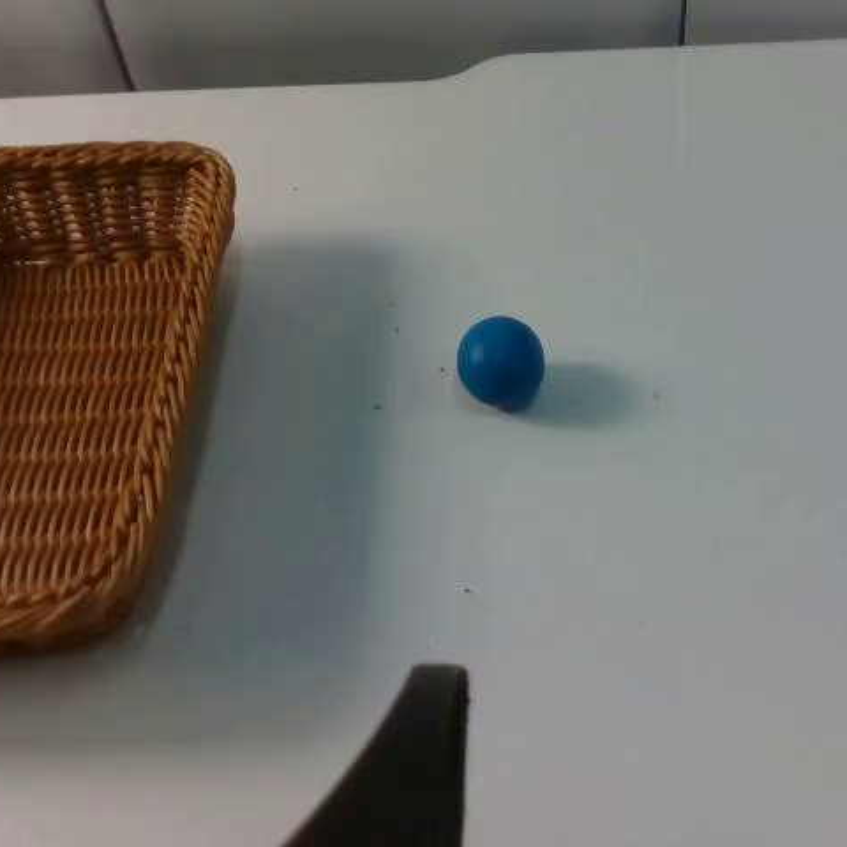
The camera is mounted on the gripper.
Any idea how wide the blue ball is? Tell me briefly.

From the image, the width of the blue ball is estimated at 4.2 cm.

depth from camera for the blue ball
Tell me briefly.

Measured from the camera, the blue ball is 48.9 cm away.

